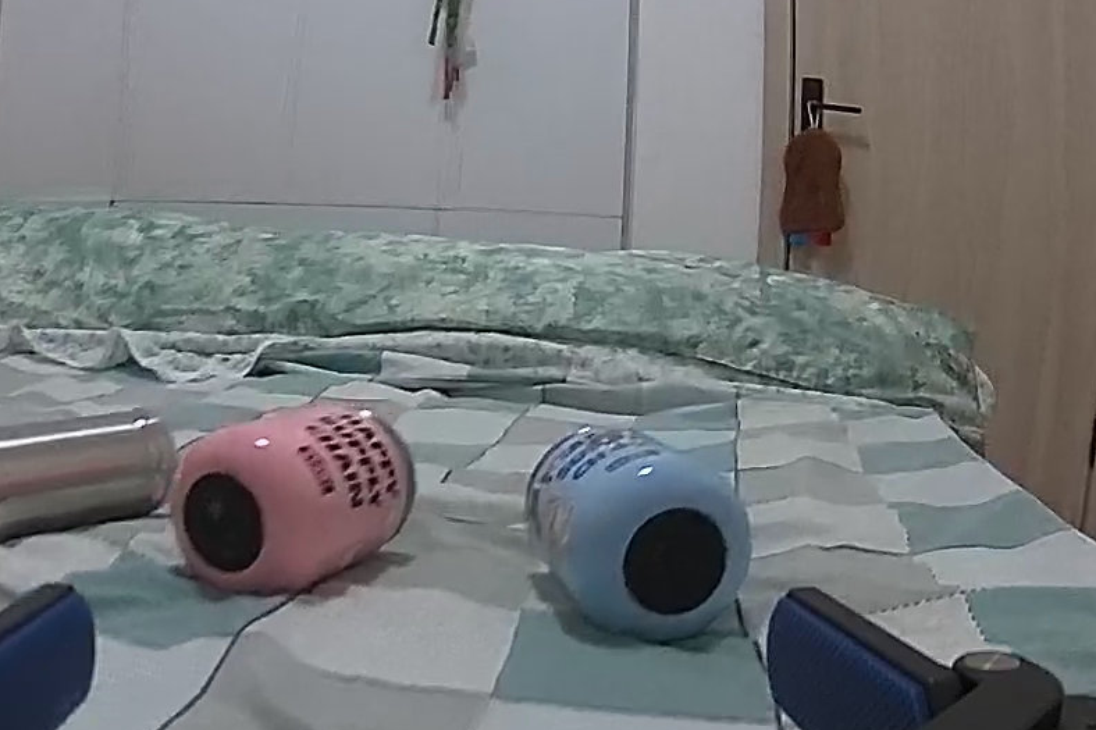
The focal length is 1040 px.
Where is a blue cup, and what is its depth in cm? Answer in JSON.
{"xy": [637, 529], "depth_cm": 41.0}
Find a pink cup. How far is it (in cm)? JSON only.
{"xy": [281, 498], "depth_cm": 44.4}
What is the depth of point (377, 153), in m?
2.422
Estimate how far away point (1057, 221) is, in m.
2.086
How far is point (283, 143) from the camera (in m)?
2.473
